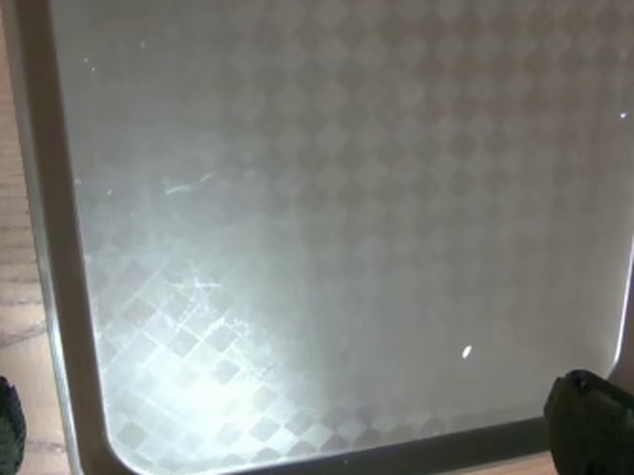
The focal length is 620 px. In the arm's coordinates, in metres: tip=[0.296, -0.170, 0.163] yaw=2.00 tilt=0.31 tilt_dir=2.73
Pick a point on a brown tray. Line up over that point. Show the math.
Brown tray: at (361, 48)
Where the gripper would land: (182, 172)
Error right in the picture ~ 0.076 m
Error up in the picture ~ 0.050 m
Picture right, in the arm's axes = (cos(yaw), sin(yaw)) = (cos(2.00), sin(2.00)) = (-0.416, 0.909)
Picture up, in the arm's axes = (-sin(yaw), cos(yaw)) = (-0.909, -0.416)
Move = error right * picture right + error up * picture up = 0.076 * (-0.416, 0.909) + 0.050 * (-0.909, -0.416) = (-0.077, 0.048) m
Target = tip + move = (0.296, -0.170) + (-0.077, 0.048) = (0.219, -0.122) m
Distance to move = sqrt((-0.077)**2 + 0.048**2) = 0.091 m
Lined up before moving (within 0.02 m)? 0.091 >= 0.02, so no
